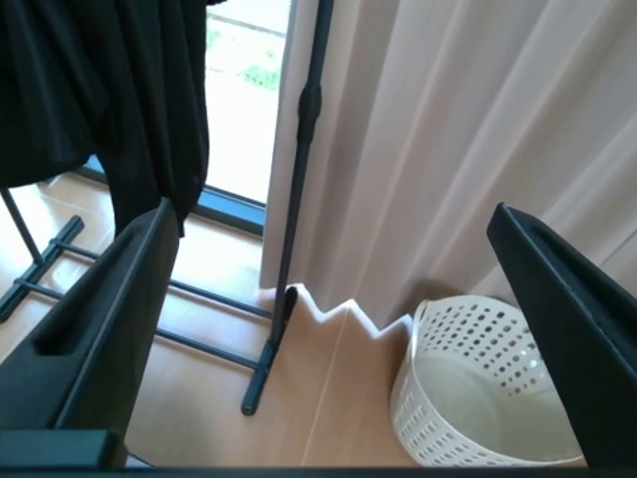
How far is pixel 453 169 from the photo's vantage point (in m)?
0.874

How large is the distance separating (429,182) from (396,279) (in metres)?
0.314

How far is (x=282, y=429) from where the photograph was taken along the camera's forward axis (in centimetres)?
106.8

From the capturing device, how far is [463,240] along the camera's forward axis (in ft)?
3.412

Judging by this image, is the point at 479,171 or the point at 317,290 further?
the point at 317,290

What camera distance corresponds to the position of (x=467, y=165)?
0.850m

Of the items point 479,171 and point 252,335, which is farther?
point 252,335

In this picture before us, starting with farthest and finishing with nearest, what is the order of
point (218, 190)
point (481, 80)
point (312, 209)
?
point (218, 190), point (312, 209), point (481, 80)

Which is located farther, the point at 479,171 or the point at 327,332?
the point at 327,332

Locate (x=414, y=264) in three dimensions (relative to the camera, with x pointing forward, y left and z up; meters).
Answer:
(1.081, -0.242, -0.065)

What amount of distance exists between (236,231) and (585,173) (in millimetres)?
1025

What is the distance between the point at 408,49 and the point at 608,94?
325 millimetres

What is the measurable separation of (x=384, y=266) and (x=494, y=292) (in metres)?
0.290

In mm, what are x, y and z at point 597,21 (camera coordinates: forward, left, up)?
(626, -404, 314)

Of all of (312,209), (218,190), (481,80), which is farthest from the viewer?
(218,190)

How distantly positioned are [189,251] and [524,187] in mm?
977

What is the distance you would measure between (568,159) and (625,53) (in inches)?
7.89

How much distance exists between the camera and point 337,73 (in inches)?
30.53

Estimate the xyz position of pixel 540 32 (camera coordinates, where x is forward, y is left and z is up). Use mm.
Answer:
(654, -337, 313)

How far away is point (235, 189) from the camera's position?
150.5 cm

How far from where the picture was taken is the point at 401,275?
1126 millimetres

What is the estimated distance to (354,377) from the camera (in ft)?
3.874

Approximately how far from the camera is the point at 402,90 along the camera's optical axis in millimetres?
787
